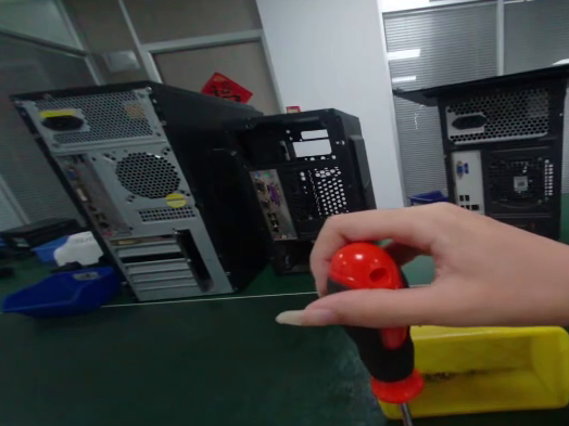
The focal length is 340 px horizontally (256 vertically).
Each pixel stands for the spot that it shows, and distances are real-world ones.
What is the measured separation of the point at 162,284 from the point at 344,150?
0.425 meters

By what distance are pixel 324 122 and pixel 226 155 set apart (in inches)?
6.86

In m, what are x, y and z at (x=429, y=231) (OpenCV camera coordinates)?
(0.052, 0.009, 0.114)

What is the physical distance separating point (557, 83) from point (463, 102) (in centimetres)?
12.1

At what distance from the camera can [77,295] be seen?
666 millimetres

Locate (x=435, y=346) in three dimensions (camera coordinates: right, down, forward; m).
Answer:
(0.131, 0.160, 0.272)

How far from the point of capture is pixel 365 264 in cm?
12.8

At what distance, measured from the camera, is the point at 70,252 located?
1.060m

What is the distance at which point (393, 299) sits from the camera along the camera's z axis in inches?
4.19

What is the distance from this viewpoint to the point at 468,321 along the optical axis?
9.9 cm

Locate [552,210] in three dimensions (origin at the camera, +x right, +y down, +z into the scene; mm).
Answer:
(387, -8, 413)

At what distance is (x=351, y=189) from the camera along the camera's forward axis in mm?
549

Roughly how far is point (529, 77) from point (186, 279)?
65.0cm

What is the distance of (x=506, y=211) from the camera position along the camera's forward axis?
45.6 centimetres

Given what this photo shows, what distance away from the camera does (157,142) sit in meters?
0.546

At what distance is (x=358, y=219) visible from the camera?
0.134 m
